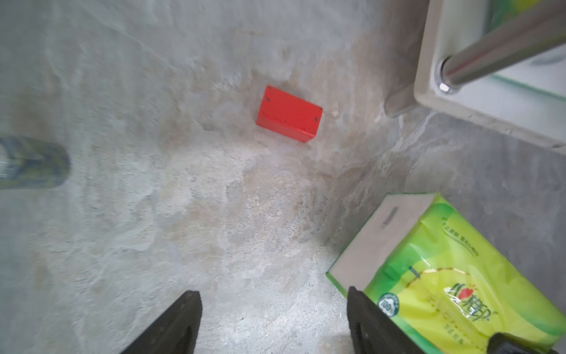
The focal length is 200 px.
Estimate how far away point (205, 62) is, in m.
0.191
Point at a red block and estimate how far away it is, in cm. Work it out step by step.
Location: (290, 113)
Endpoints: (261, 104), (318, 126)
Size in the image = sqrt((318 - 261)^2 + (126 - 104)^2) = 61 px
Physical size: about 5.7 cm
Depth = focal length * physical size / size in the image = 200 * 5.7 / 61 = 18.7 cm
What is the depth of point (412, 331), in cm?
13.5
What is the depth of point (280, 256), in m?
0.210
